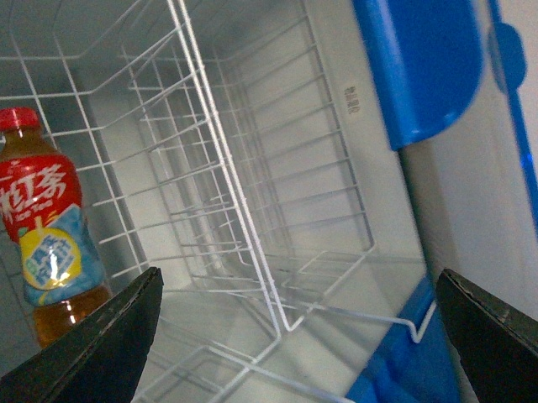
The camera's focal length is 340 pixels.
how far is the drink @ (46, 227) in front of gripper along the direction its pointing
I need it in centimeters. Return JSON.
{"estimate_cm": 14.0}

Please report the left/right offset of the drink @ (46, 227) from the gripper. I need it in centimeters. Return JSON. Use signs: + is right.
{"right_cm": -18.3}

